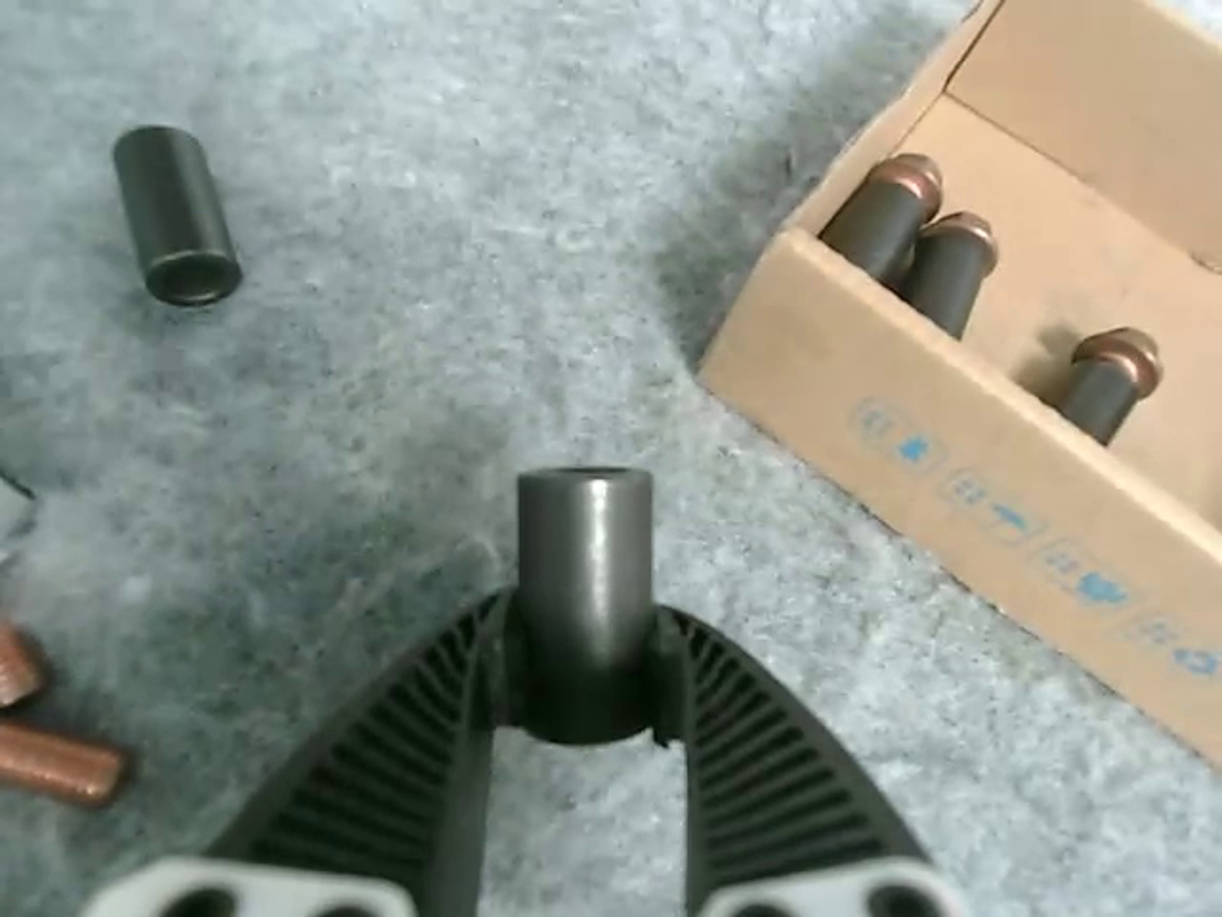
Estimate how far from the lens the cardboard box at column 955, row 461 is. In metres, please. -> About 0.165 m.
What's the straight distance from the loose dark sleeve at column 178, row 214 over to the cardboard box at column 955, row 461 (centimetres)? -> 15.9 cm
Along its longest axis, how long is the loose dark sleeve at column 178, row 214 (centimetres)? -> 3.8 cm end to end.
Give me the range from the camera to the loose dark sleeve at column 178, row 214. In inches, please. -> Somewhere near 6.7 in.
